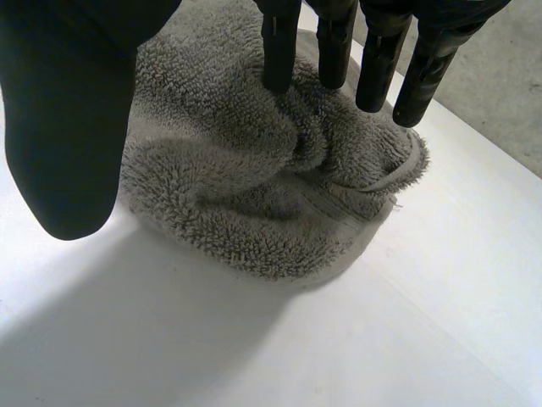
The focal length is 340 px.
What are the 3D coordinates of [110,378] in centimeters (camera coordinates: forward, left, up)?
(13.3, 6.3, -7.2)

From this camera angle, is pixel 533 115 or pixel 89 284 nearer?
pixel 89 284

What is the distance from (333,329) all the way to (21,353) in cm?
14.2

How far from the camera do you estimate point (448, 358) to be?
0.202 m

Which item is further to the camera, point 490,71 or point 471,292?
point 490,71

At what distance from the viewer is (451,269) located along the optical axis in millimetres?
260

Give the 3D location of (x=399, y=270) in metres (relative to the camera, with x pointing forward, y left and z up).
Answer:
(0.232, -0.092, -0.049)

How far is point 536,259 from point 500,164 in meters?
0.280

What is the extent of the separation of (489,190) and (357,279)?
1.058 feet

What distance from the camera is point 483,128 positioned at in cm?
62.6

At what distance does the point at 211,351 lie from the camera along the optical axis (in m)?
0.152

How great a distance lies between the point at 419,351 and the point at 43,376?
191mm

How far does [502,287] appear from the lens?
0.276m

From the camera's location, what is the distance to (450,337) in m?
0.214

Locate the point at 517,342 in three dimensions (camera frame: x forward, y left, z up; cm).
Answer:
(23.8, -17.9, -10.2)

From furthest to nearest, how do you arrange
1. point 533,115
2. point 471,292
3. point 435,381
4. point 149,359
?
point 533,115
point 471,292
point 435,381
point 149,359

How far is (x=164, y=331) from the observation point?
0.151 metres

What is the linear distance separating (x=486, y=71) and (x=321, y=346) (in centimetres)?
62.7

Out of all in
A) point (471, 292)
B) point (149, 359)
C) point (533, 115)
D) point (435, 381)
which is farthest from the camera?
point (533, 115)

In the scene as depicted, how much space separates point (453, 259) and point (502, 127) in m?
0.477

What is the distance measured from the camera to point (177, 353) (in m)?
0.147

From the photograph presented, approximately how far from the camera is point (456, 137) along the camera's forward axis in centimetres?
55.5

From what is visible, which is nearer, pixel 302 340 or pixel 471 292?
pixel 302 340
